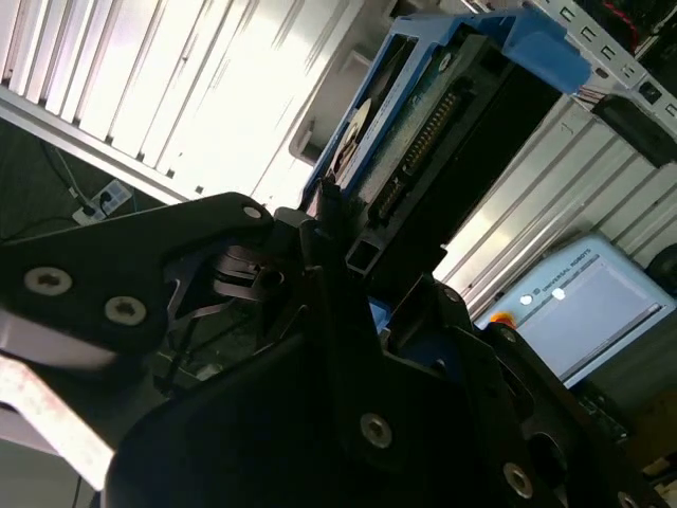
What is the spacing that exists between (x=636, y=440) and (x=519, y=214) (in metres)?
2.038

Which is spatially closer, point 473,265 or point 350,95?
point 350,95

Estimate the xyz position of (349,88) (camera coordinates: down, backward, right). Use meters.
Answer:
(-0.184, -0.471, 0.015)

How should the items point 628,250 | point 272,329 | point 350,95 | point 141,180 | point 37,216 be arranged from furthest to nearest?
1. point 37,216
2. point 628,250
3. point 141,180
4. point 350,95
5. point 272,329

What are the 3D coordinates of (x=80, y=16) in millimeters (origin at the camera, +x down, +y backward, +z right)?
(-251, -442, -273)

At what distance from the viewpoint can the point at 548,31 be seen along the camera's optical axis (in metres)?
0.092

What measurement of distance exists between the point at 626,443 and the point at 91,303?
255.4 centimetres

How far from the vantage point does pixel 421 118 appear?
116 millimetres

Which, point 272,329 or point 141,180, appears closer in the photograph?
point 272,329

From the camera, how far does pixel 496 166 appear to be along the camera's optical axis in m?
0.108

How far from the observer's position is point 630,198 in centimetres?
55.4

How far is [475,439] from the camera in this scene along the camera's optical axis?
0.075 metres

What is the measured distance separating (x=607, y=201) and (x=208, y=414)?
63.1cm

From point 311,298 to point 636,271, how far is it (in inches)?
25.21

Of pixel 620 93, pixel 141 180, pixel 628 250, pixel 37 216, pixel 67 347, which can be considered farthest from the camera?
pixel 37 216

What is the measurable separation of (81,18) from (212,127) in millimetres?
169

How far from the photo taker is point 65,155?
1358 mm

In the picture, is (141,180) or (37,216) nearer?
(141,180)

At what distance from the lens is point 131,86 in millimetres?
478

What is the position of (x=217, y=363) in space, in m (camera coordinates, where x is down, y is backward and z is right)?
(0.479, -1.801, -0.512)

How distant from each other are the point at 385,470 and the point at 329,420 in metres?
0.011

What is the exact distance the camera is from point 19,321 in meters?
0.061

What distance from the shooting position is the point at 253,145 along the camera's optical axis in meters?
0.515
